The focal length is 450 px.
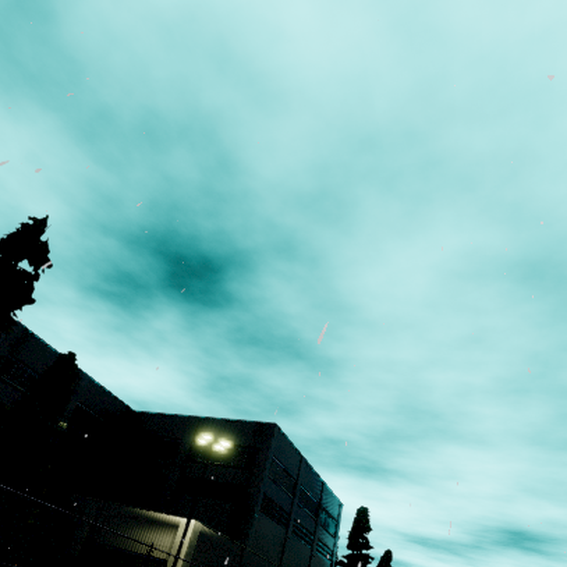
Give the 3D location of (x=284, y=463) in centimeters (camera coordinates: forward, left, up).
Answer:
(4060, -9, -1745)

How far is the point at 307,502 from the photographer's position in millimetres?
45401

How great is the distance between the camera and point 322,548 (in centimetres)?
4858

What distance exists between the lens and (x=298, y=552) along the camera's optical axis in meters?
42.4

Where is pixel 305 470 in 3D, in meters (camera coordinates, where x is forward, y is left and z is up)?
(45.26, -2.27, -20.18)

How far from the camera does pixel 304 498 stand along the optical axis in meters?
44.8

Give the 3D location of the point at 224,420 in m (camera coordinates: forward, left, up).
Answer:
(41.00, 5.53, -13.51)

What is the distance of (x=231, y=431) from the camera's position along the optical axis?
3994 centimetres

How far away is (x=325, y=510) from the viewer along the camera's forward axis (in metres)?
50.1

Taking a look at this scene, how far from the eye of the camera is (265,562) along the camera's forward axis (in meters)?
35.9

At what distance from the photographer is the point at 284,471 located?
40.8 meters

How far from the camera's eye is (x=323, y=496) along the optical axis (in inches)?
1941
